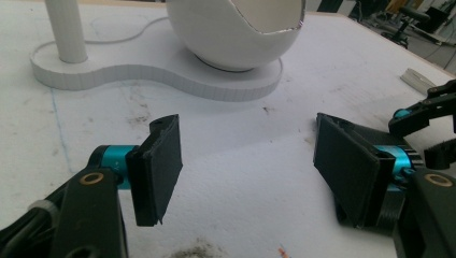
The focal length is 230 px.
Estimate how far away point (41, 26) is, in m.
0.242
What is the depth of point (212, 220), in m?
0.142
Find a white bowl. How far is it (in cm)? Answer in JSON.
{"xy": [238, 32], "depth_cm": 18.6}
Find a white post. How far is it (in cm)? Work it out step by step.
Location: (67, 13)
Endpoints: (54, 33), (81, 26)
Apparent size = sqrt((81 - 54)**2 + (33 - 26)**2) = 28 px
Actual size ~ 2.0 cm
Distance = focal length * actual size / apparent size = 230 * 2.0 / 28 = 16.4 cm
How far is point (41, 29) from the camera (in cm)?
23.8
